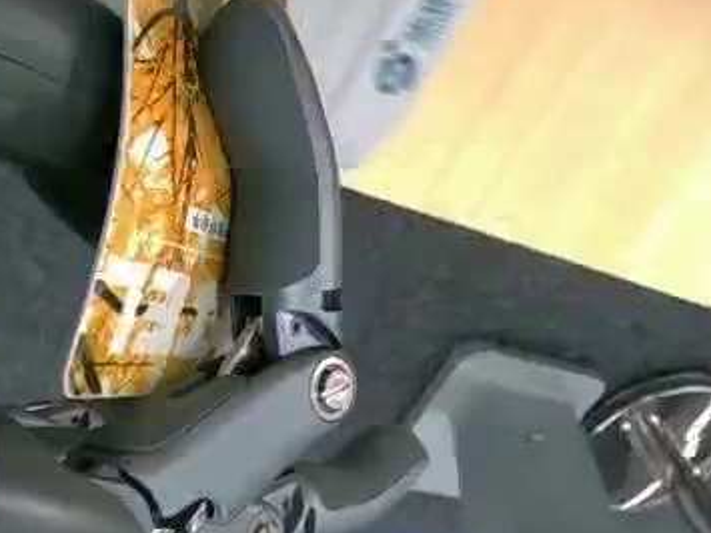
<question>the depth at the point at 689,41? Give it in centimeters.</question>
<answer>about 23.6 centimeters</answer>
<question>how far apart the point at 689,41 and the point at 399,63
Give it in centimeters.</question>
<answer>about 9.2 centimeters</answer>
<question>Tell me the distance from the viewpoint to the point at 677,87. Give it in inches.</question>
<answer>about 9.6 inches</answer>
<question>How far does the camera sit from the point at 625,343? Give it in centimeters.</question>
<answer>about 160.8 centimeters</answer>
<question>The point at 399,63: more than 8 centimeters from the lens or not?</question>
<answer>yes</answer>
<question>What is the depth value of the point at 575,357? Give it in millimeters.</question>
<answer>about 1596 millimeters</answer>
